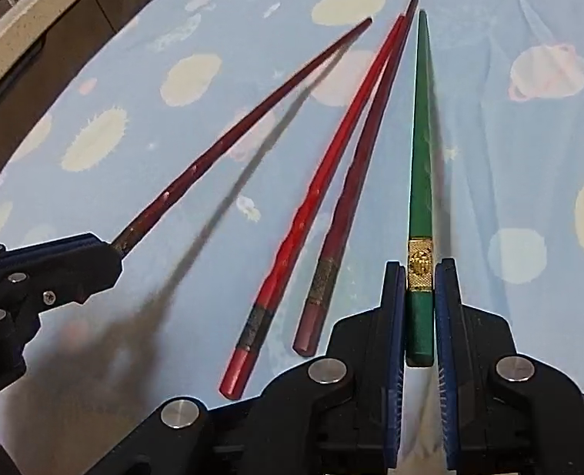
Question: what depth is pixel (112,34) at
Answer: Depth: 63.1 cm.

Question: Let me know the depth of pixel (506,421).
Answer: 7.0 cm.

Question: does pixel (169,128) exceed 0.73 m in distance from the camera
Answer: No.

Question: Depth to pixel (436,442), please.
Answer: Estimated at 14.2 cm.

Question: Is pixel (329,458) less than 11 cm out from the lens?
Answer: Yes.

